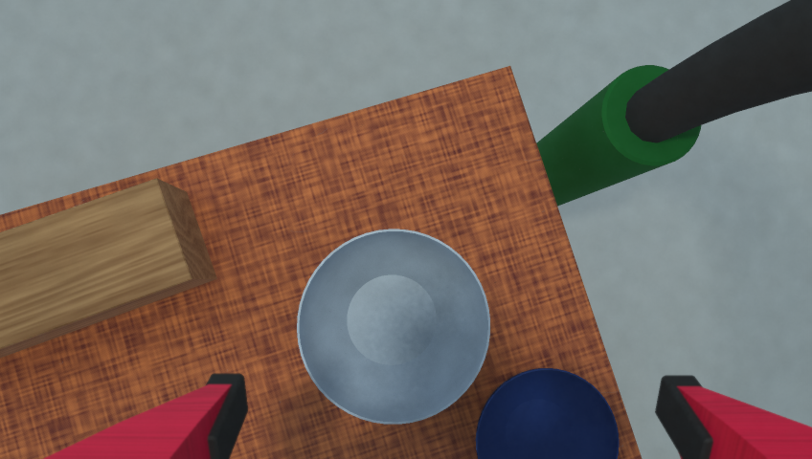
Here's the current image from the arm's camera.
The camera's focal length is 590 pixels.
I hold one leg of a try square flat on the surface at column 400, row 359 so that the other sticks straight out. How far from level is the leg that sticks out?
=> ~88 degrees
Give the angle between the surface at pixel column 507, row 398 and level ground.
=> ~29 degrees
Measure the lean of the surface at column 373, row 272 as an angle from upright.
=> ~55 degrees
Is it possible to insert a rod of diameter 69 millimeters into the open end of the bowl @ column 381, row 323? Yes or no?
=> Yes
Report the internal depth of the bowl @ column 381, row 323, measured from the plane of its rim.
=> ~59 millimeters
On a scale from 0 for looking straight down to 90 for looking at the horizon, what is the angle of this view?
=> ~6 degrees
